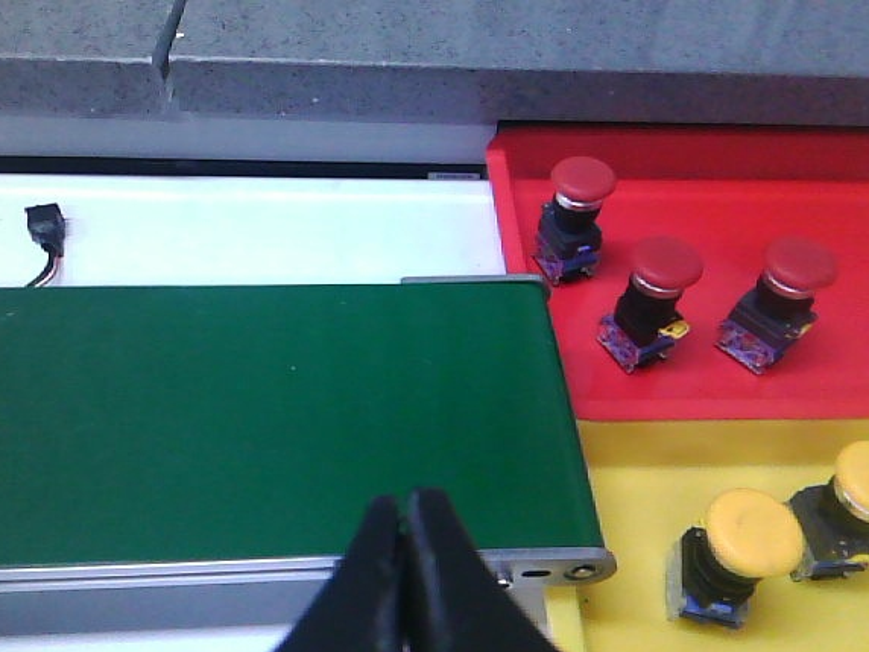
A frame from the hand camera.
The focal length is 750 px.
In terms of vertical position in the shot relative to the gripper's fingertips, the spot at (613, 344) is further up.
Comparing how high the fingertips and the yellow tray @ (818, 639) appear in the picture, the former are higher.
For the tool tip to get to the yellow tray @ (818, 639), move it 0.187 meters to the right, 0.177 meters down and 0.182 meters forward.
